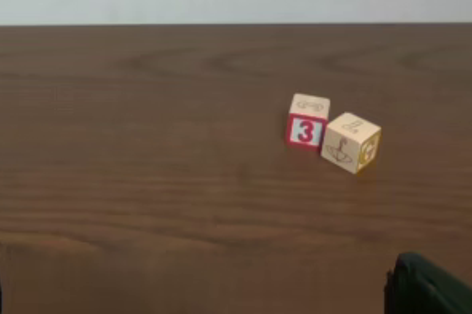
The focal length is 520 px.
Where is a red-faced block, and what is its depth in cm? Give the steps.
Position in the image: (310, 107)
Endpoints: (302, 145), (312, 96)
Size in the image = √((312 − 302)² + (145 − 96)²) = 50 px
Real size ≈ 3.9 cm
Depth = focal length × real size ÷ size in the image = 520 × 3.9 ÷ 50 = 40.6 cm
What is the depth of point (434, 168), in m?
0.392
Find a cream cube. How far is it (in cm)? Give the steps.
Position in the image: (353, 134)
Endpoints: (327, 132), (375, 154)
Size in the image = √((375 − 327)² + (154 − 132)²) = 53 px
Real size ≈ 3.9 cm
Depth = focal length × real size ÷ size in the image = 520 × 3.9 ÷ 53 = 38.3 cm
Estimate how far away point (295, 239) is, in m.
0.328
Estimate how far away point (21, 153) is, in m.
0.406
